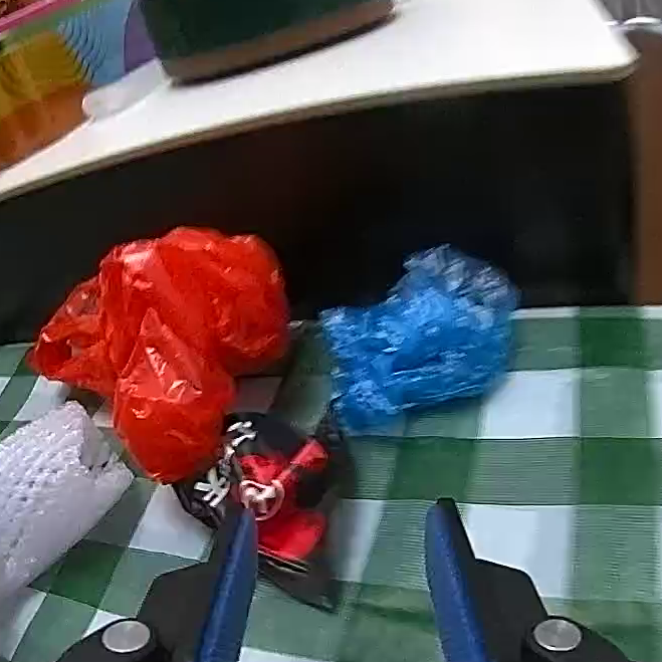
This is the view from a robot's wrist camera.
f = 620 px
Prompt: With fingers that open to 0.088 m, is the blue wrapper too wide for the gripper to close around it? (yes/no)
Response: no

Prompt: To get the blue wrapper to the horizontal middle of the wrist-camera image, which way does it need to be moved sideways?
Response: left

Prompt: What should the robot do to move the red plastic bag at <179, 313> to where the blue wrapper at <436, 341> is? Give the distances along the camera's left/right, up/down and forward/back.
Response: 0.085 m right, 0.008 m down and 0.012 m forward

